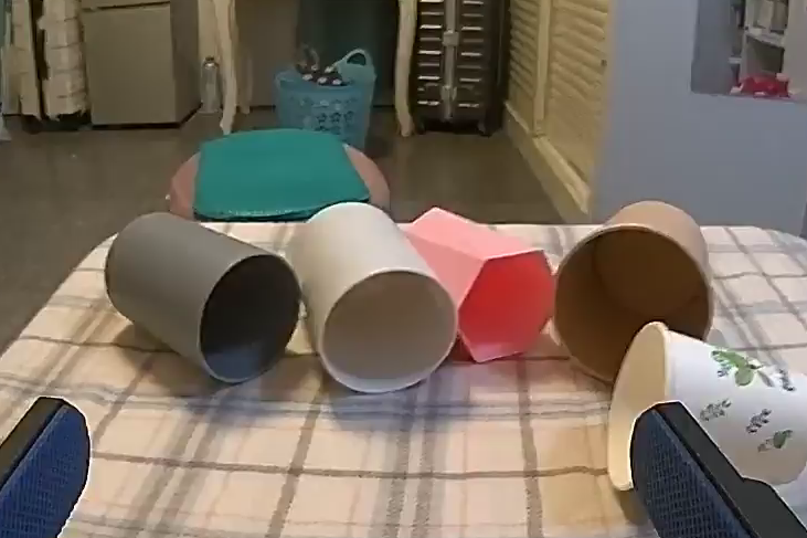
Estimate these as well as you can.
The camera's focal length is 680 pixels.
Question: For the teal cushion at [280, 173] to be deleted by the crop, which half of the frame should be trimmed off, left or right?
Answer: left

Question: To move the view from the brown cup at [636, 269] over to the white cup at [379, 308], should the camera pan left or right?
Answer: left

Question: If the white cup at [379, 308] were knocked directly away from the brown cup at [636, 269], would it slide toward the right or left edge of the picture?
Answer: left

